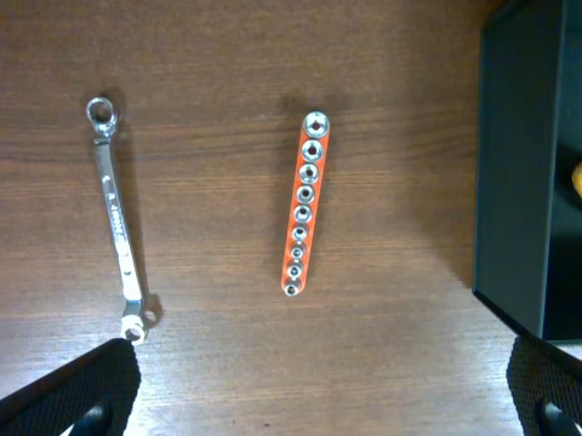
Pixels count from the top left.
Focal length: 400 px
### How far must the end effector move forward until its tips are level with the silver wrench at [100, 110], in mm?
191 millimeters

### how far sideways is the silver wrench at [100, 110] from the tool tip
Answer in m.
0.149 meters left

